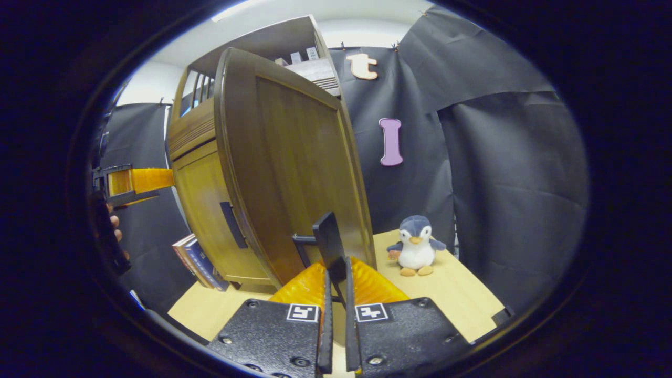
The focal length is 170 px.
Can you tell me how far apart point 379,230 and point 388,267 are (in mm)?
488

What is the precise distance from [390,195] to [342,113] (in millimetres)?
775

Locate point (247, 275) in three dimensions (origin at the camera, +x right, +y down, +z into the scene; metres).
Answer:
(-0.314, 0.326, 0.459)

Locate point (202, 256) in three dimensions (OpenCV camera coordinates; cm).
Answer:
(-53.4, 28.9, 46.2)

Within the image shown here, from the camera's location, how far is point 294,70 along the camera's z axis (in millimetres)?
291

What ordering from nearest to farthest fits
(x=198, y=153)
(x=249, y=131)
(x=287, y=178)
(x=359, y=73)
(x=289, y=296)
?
(x=289, y=296) → (x=249, y=131) → (x=287, y=178) → (x=198, y=153) → (x=359, y=73)

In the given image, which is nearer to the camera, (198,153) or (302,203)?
(302,203)

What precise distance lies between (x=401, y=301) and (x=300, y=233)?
119mm

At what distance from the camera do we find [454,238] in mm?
936

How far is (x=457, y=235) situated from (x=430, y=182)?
45.8 cm

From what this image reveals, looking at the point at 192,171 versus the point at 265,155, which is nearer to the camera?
the point at 265,155

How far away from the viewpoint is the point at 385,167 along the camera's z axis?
3.132 ft

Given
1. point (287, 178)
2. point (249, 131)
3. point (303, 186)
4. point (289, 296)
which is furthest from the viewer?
point (303, 186)

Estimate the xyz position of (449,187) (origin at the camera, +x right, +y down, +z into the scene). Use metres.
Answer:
(0.702, -0.039, 0.895)

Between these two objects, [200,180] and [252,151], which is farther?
[200,180]

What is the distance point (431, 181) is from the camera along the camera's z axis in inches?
37.66

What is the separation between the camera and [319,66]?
0.952 ft

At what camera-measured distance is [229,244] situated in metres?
0.42

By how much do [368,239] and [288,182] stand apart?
313 mm

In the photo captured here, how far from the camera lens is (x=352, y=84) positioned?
823 millimetres

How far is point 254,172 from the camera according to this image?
116mm

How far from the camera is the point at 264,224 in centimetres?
12.1

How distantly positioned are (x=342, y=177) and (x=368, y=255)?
246 mm
